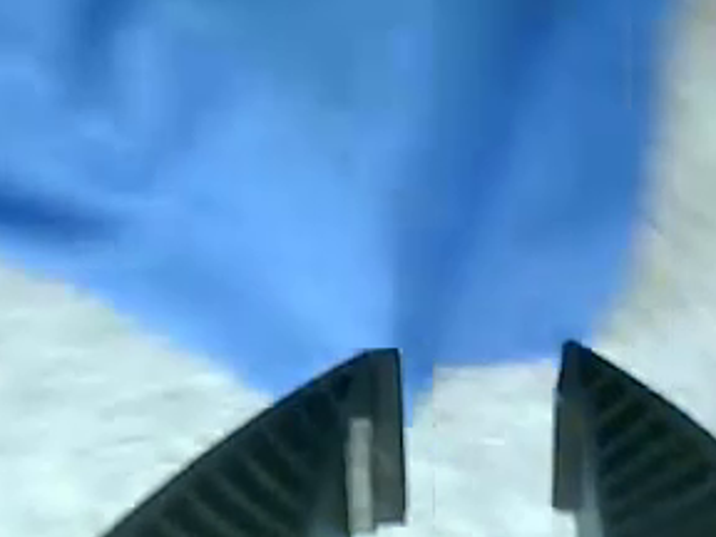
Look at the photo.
Tell me how far into the scene the spot at pixel column 180, row 438 sits, measured from the camera. No need to be exact. -> 23 centimetres.
Checking: how far is the spot at pixel column 483, row 254 from the spot at pixel column 200, row 361? No need to be exact. -> 6 centimetres.
What's the distance to the spot at pixel column 600, row 222 from the camera position? No need to be exact. -> 20 centimetres.
Depth estimate for the spot at pixel column 120, row 331, please. No need to be exact. -> 22 centimetres.
Tell me if the spot at pixel column 483, row 254 is nearer to the camera than 10 centimetres. Write 1 for yes and 0 for no. -> 0
I want to know how far the spot at pixel column 200, row 361 is from the camera. No need to be exact. -> 22 centimetres.
